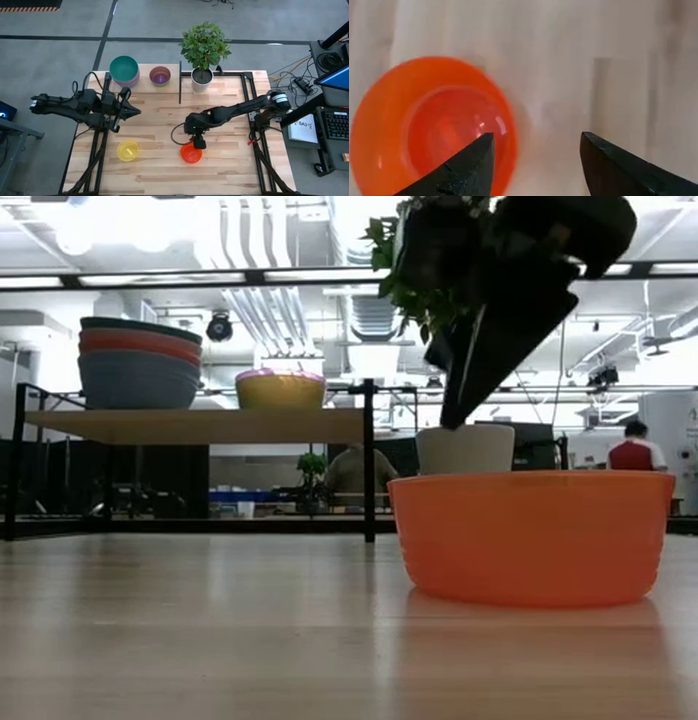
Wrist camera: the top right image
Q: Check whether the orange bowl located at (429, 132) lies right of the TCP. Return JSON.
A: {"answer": false}
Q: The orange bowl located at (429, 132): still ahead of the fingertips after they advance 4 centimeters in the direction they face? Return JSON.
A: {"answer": true}
